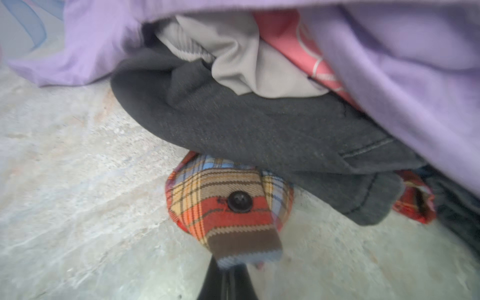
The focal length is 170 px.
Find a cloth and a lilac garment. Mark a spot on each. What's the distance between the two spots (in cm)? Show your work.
Cloth: at (240, 238), depth ~ 7.6 cm
Lilac garment: at (400, 52), depth ~ 8.7 cm
Gap across the image ~ 11.9 cm
Depth gap = 8.7 - 7.6 = 1.1 cm
Distance = sqrt(gap across the image**2 + depth gap**2) = sqrt(11.9**2 + 1.1**2) = 12.0 cm
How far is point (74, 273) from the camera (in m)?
0.13
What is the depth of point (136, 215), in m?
0.14
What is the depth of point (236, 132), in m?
0.11
